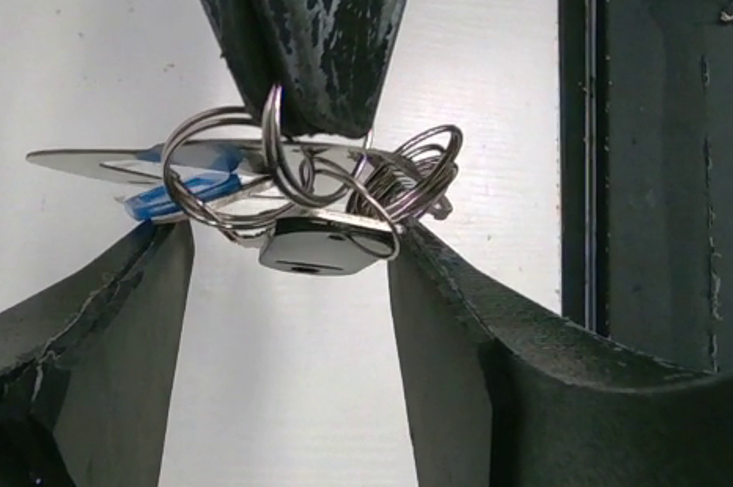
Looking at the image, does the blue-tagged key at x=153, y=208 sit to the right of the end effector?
no

